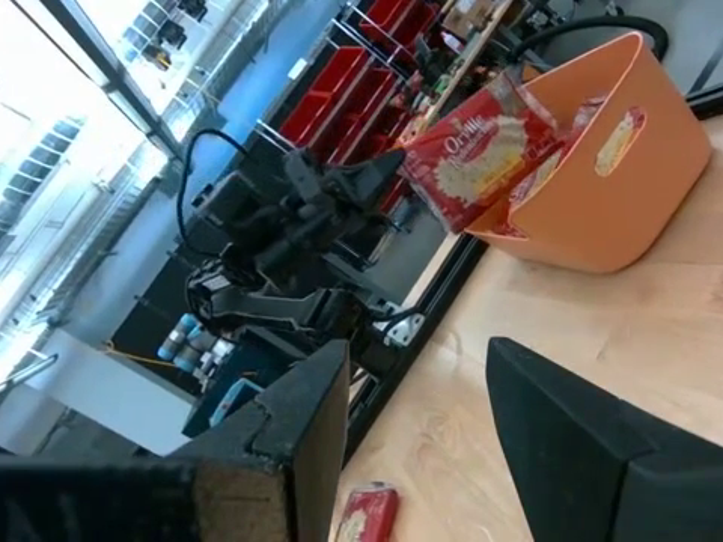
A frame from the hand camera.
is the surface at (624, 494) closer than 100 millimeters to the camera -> yes
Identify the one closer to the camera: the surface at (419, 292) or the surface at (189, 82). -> surface at (419, 292)
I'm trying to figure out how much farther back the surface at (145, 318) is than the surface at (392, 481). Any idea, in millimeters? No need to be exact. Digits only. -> 3952
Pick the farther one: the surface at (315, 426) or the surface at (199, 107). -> surface at (199, 107)
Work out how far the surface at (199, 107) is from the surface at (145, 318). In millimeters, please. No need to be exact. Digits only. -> 1967
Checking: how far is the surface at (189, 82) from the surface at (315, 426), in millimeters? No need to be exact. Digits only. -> 4666
